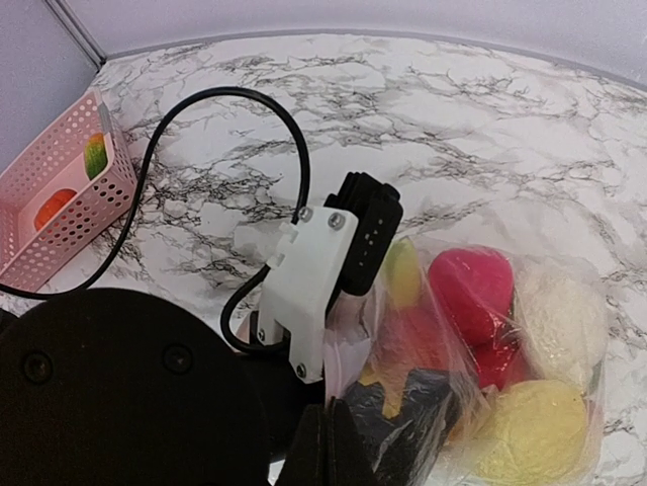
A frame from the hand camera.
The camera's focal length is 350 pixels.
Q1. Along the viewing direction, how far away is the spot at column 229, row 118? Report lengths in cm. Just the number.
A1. 44.8

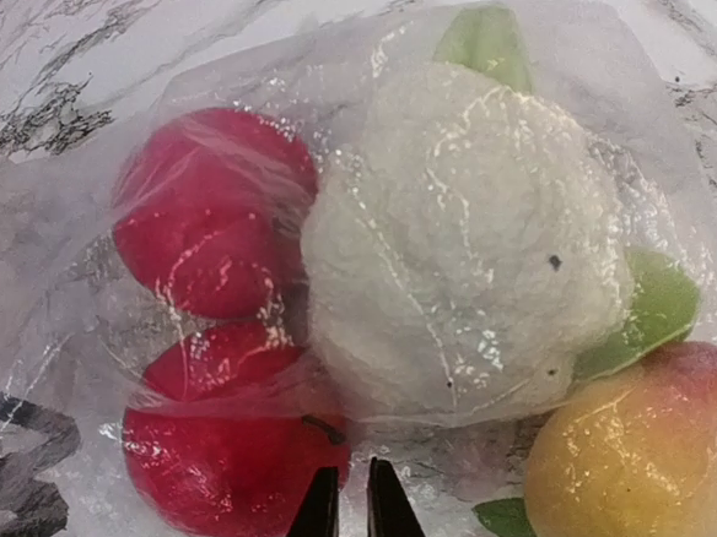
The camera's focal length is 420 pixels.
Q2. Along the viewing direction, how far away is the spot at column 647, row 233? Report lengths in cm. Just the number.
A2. 14.7

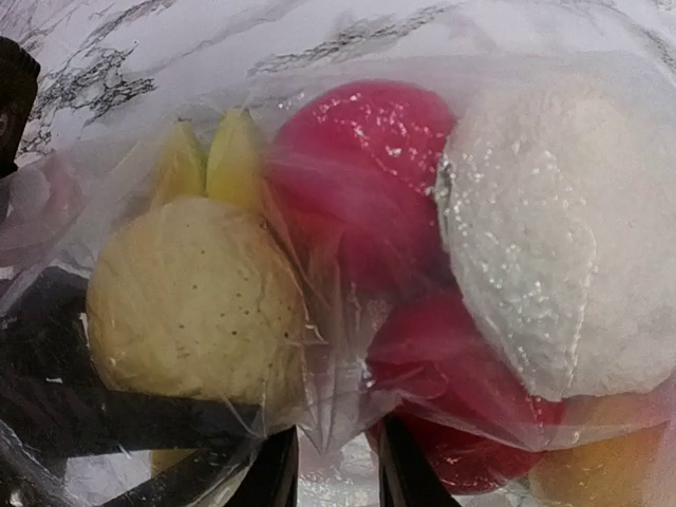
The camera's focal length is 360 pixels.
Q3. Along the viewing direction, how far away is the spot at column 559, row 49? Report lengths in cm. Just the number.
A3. 15.8

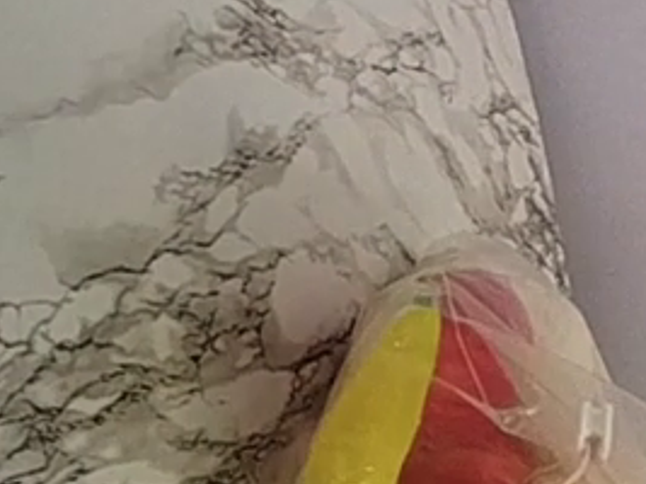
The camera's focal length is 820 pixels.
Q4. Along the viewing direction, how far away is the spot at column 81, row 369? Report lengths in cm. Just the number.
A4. 26.6

